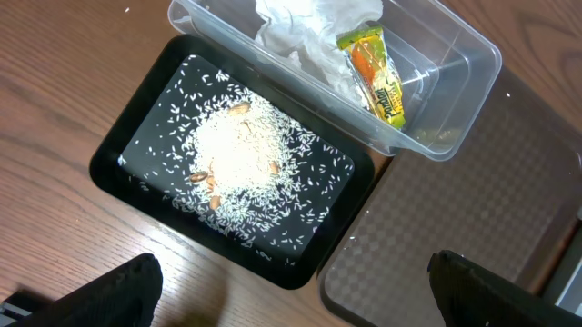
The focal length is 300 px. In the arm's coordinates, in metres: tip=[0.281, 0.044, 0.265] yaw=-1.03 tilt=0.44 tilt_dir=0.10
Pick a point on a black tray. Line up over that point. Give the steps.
Black tray: pixel (120, 183)
Spot straight below the gripper: (247, 178)
Error right in the image ≈ -0.143 m
Error up in the image ≈ -0.004 m
Image right, in the arm's axes = (cos(yaw), sin(yaw)) = (cos(-1.03), sin(-1.03)) = (0.515, -0.857)
Image up, in the arm's axes = (-sin(yaw), cos(yaw)) = (0.857, 0.515)
Move = error right × image right + error up × image up = -0.143 × (0.515, -0.857) + (-0.004) × (0.857, 0.515) = (-0.077, 0.120) m
New position = tip + move = (0.281, 0.044) + (-0.077, 0.120) = (0.204, 0.164) m
Distance to move = √((-0.077)² + 0.120²) = 0.143 m
Lined up to begin with (within 0.02 m)? 0.143 ≥ 0.02, so no
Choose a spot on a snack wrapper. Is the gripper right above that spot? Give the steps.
Snack wrapper: pixel (362, 45)
Spot straight below the gripper: (247, 178)
Error right in the image ≈ 0.124 m
Error up in the image ≈ 0.153 m
Image right, in the arm's axes = (cos(yaw), sin(yaw)) = (cos(-1.03), sin(-1.03)) = (0.515, -0.857)
Image up, in the arm's axes = (-sin(yaw), cos(yaw)) = (0.857, 0.515)
Move = error right × image right + error up × image up = 0.124 × (0.515, -0.857) + 0.153 × (0.857, 0.515) = (0.195, -0.027) m
New position = tip + move = (0.281, 0.044) + (0.195, -0.027) = (0.476, 0.017) m
Distance to move = √(0.195² + (-0.027)²) = 0.197 m
Lined up (within 0.02 m)? 0.197 ≥ 0.02, so no
